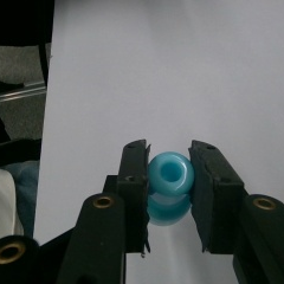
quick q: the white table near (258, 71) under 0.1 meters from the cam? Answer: No
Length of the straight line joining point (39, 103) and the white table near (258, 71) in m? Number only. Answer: 1.091
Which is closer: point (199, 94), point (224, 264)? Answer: point (224, 264)
